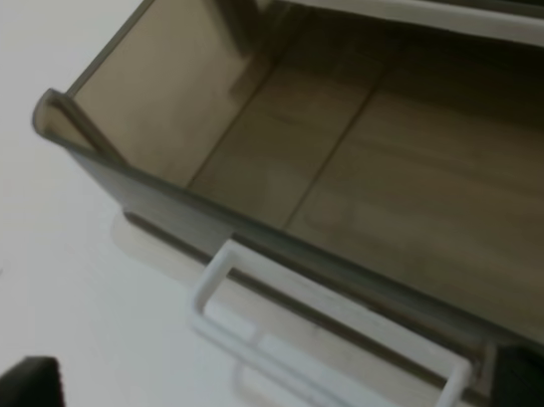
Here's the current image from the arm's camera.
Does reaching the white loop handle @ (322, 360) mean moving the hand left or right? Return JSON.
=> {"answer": "right"}
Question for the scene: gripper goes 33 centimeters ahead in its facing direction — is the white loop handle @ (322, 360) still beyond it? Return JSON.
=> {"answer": false}
